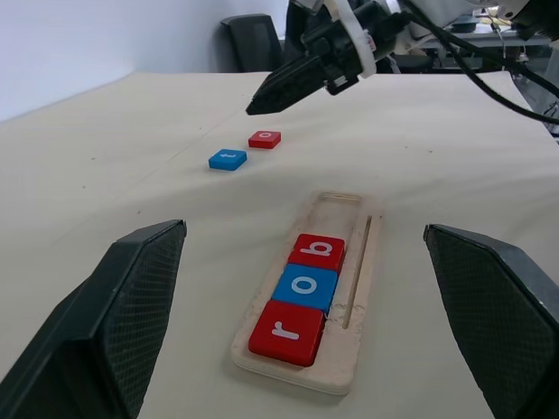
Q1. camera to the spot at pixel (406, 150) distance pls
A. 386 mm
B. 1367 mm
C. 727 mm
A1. A. 386 mm

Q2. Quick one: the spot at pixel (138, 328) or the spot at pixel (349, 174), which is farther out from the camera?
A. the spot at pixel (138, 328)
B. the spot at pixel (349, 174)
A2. B. the spot at pixel (349, 174)

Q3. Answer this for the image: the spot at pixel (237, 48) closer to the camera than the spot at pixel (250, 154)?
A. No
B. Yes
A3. A. No

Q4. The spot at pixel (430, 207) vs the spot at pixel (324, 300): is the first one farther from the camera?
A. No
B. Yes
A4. B. Yes

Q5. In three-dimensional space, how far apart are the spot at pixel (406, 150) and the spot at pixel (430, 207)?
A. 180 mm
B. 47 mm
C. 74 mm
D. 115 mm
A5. D. 115 mm

